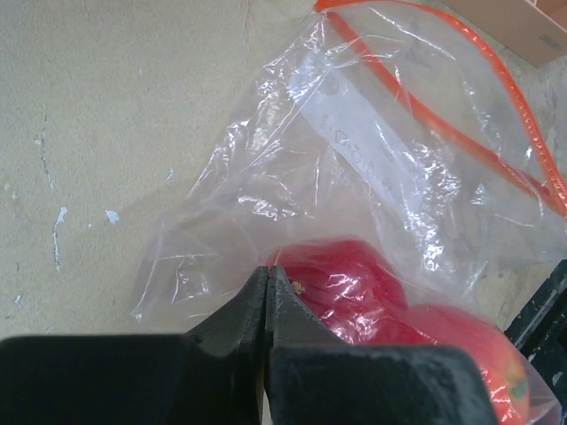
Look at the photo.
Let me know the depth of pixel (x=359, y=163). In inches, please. 9.6in
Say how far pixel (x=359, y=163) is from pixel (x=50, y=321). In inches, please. 8.0in
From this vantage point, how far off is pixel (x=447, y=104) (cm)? 29.8cm
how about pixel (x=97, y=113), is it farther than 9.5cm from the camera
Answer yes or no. yes
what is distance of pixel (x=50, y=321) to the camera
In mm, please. 158mm
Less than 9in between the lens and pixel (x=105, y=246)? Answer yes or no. yes
